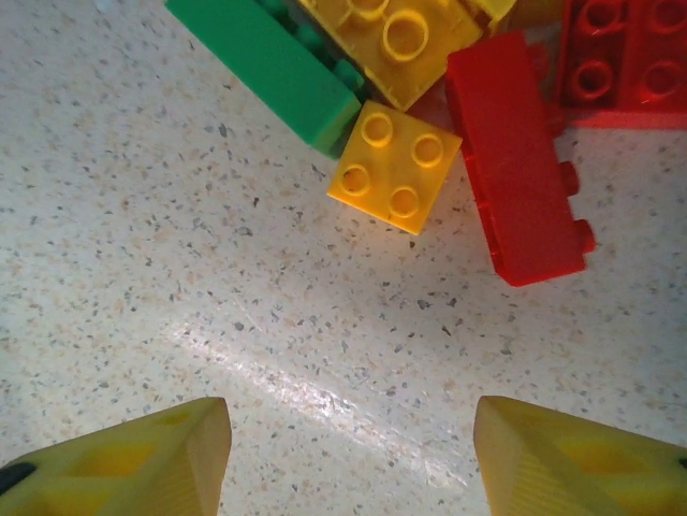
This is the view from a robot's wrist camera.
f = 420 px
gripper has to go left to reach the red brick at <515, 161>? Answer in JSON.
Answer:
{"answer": false}
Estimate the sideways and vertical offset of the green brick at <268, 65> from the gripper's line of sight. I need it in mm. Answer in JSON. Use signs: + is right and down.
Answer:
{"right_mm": -23, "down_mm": -70}
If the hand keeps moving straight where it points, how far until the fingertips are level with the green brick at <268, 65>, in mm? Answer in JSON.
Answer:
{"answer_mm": 63}
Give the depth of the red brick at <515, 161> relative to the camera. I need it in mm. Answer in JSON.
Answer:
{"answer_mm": 107}
